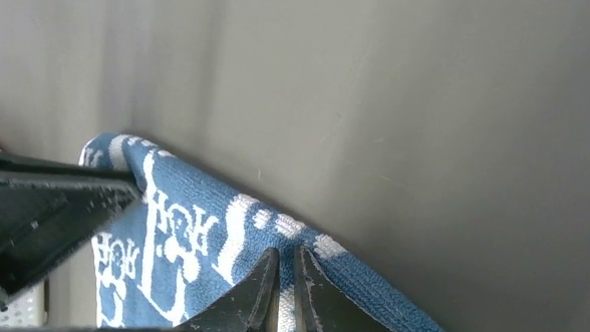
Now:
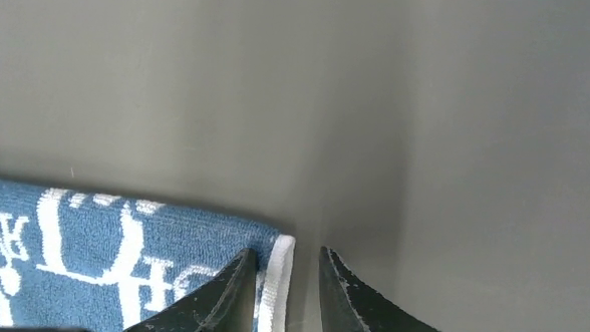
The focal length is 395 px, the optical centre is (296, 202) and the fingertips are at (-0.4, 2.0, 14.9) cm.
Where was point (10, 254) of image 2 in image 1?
[195, 244]
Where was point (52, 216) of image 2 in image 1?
[240, 228]
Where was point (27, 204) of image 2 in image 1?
[218, 207]
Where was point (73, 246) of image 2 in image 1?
[250, 260]
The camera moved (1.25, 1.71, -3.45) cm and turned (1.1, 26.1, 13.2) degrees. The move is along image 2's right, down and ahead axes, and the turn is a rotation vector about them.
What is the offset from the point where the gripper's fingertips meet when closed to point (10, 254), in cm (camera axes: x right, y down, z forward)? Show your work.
In image 1: (195, 244)
Lens distortion: small
With the camera's turn undone = (195, 244) rotated by (-1.1, -26.1, -13.2) degrees = (-21, 316)
Shift in y = 316 - 254 = 62 px
Pixels from centre = 316 - 202 = 114 px
Depth = (focal length * move down - pixels from centre * move ahead) / shift = (395 * 1.71 - 114 * (-3.45)) / 62 = (675.45 - (-393.3)) / 62 = 1068.75 / 62 = 17.2 cm
Right of the camera ~ -12.7 cm
Down from the camera ~ 2.3 cm
From the fingertips = (right, down, depth) - fingertips = (-12.7, 2.3, 17.2) - (-0.4, 2.0, 14.9) = (-12.3, 0.3, 2.3) cm
Is that point where the fingertips would close? no
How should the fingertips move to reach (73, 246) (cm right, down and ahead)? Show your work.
In image 1: (250, 260)
Lens distortion: small
With the camera's turn undone = (250, 260) rotated by (-1.1, -26.1, -13.2) degrees = (63, 312)
Shift in y = 312 - 246 = 66 px
Pixels from centre = 312 - 202 = 110 px
Depth = (focal length * move down - pixels from centre * move ahead) / shift = (395 * 1.71 - 110 * (-3.45)) / 66 = (675.45 - (-379.5)) / 66 = 1054.95 / 66 = 16.0 cm
Right of the camera = (x - centre x) * depth / focal length = (73 - 296) * 16.0 / 395 = -9.0 cm
Down from the camera = (y - centre y) * depth / focal length = (246 - 202) * 16.0 / 395 = 1.8 cm
From the fingertips = (right, down, depth) - fingertips = (-9.0, 1.8, 16.0) - (-0.4, 2.0, 14.9) = (-8.6, -0.2, 1.1) cm
Is that point where the fingertips would close? no
